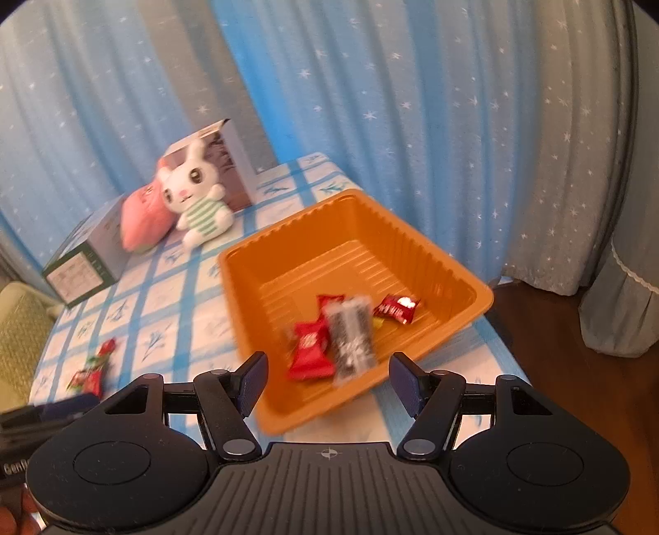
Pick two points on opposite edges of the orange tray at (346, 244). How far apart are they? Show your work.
True size: about 21.4 cm
Opposite edges: (238, 349), (439, 248)
Apparent size = sqrt((439 - 238)^2 + (349 - 248)^2) = 225 px
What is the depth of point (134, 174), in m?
0.787
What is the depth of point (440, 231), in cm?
93.7
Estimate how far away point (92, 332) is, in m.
0.477
